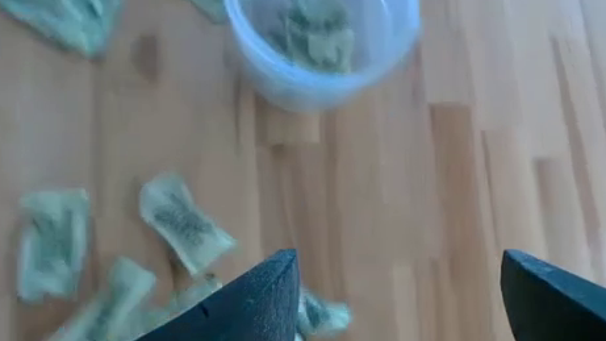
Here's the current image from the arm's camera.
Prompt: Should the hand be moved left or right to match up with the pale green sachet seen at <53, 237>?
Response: Left.

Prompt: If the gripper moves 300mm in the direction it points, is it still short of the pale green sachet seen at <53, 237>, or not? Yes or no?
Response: No.

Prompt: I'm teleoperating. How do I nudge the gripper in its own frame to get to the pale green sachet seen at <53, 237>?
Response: Left 183mm / down 49mm / forward 113mm.

